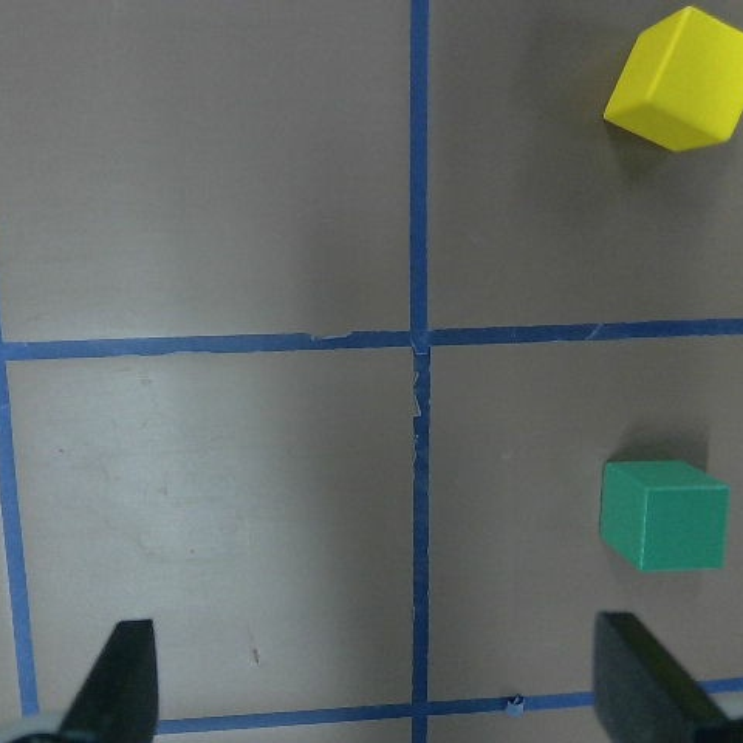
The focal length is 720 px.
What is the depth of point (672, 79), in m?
0.352
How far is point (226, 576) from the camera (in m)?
0.436
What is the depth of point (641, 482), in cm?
40.1
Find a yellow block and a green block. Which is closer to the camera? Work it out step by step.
Yellow block: at (686, 75), depth ≈ 35.2 cm
Green block: at (664, 513), depth ≈ 39.3 cm
Depths: 35.2 < 39.3
Closer to the camera: yellow block
